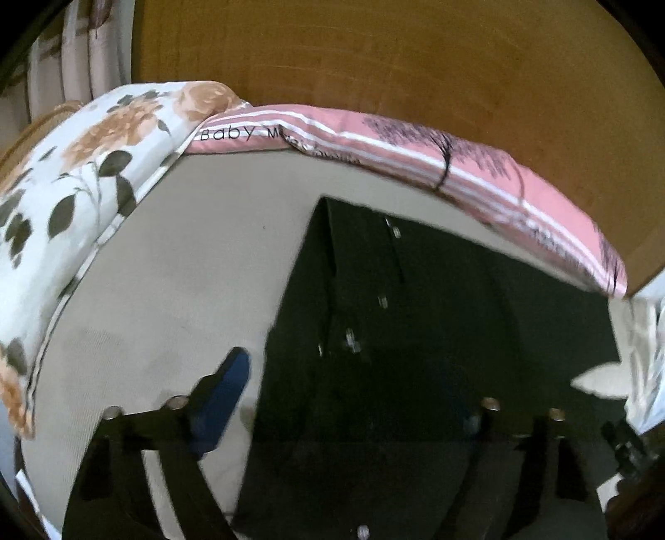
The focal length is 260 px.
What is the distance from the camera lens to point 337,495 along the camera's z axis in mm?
137

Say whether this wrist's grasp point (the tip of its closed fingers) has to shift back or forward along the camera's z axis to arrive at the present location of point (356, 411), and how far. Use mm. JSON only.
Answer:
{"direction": "forward", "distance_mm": 45}

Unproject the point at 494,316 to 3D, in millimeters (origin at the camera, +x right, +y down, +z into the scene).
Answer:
(193, 44, 260)

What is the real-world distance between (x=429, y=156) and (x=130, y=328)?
16.67 inches

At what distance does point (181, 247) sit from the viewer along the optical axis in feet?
0.786

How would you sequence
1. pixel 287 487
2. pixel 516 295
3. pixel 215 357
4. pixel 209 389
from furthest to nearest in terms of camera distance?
pixel 516 295
pixel 215 357
pixel 287 487
pixel 209 389

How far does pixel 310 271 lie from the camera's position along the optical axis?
0.782 feet

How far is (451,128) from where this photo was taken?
423mm

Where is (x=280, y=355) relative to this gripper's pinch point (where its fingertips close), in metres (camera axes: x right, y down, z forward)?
(-0.042, 0.025, 0.062)

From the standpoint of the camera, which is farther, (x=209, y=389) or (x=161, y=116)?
(x=161, y=116)

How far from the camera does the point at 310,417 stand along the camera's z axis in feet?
0.548

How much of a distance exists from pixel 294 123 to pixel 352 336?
308 millimetres

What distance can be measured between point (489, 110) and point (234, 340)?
1.899ft

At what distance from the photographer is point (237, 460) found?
151 mm

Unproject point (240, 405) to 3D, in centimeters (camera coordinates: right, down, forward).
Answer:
(-7.5, 10.0, 17.6)

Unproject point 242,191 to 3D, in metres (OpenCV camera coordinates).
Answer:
(-0.116, -0.114, 0.299)

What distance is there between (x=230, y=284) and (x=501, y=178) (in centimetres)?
40.8

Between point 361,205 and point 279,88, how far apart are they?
397 mm

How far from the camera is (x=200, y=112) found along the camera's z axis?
30.9 cm

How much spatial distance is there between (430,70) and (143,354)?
0.606 metres

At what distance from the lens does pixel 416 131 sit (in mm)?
335

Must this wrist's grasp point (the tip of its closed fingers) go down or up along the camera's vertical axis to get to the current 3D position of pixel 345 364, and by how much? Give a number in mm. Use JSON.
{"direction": "down", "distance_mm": 33}

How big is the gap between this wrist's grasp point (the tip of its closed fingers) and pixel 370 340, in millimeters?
86

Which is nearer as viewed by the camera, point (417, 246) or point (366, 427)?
point (366, 427)

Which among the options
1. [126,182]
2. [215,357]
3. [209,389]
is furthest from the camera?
[126,182]

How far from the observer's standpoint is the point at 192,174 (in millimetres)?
303

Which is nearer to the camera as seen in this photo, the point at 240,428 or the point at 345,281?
the point at 240,428
